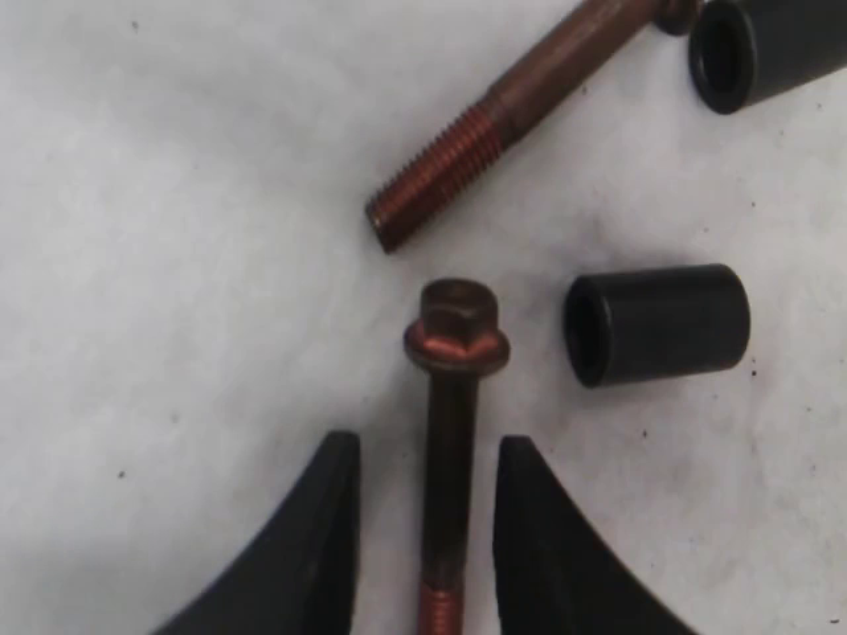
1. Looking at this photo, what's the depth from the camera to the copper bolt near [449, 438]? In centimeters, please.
10.9
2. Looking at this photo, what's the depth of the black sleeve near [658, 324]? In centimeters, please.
11.0
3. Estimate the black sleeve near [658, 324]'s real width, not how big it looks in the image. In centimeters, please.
1.9
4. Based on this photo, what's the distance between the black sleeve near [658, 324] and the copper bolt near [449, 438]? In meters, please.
0.040
